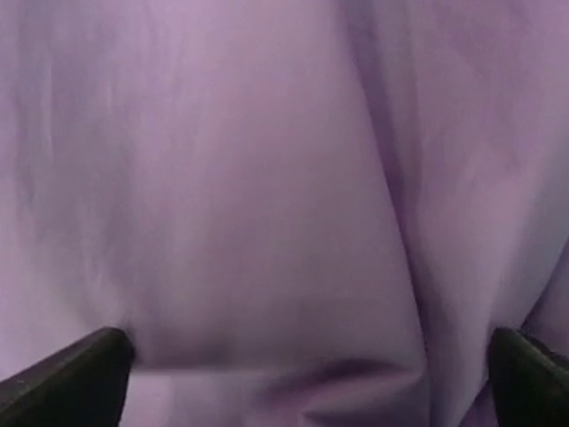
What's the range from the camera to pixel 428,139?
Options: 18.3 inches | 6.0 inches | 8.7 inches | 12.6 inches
6.0 inches
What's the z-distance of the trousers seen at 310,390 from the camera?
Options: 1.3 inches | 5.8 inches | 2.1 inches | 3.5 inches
5.8 inches
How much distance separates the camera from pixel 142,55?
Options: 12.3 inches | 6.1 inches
6.1 inches
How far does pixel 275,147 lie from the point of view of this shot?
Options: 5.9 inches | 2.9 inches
5.9 inches
